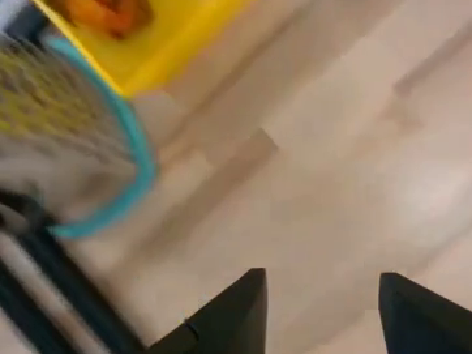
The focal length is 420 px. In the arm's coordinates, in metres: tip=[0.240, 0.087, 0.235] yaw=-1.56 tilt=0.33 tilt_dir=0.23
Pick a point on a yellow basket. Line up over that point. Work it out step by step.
Yellow basket: at (196, 1)
Going straight down, the gripper lands at: (321, 231)
Error right in the image ≈ -0.099 m
Error up in the image ≈ 0.183 m
Image right, in the arm's axes = (cos(yaw), sin(yaw)) = (cos(-1.56), sin(-1.56)) = (0.011, -1.000)
Image up, in the arm's axes = (-sin(yaw), cos(yaw)) = (1.000, 0.011)
Move = error right × image right + error up × image up = -0.099 × (0.011, -1.000) + 0.183 × (1.000, 0.011) = (0.182, 0.101) m
New position = tip + move = (0.240, 0.087) + (0.182, 0.101) = (0.422, 0.188) m
Distance to move = √(0.182² + 0.101²) = 0.208 m
Already lined up (within 0.02 m)? 0.208 ≥ 0.02, so no
